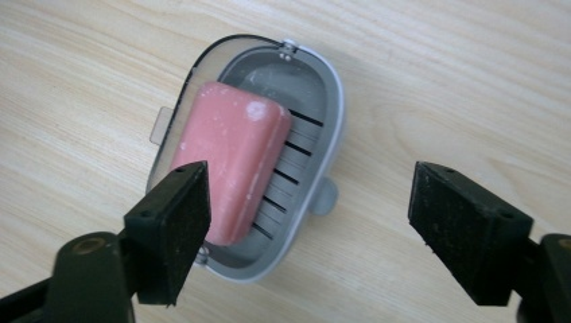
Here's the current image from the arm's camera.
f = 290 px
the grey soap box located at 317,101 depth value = 0.162 m
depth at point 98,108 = 0.210 m
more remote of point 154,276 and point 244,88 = point 244,88
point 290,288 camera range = 0.213 m
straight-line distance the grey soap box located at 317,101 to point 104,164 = 0.164 m
